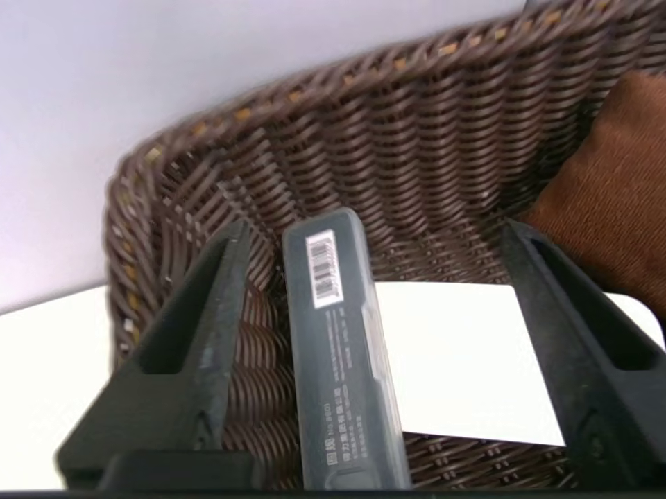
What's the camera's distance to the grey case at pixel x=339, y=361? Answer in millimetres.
165 millimetres
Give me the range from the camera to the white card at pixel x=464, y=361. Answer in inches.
6.7 inches
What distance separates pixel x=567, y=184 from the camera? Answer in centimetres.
18.7 centimetres
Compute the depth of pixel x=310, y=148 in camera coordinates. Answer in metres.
0.179 metres
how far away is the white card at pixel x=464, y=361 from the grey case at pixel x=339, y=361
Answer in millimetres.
48 millimetres
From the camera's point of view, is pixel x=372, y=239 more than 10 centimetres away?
Yes
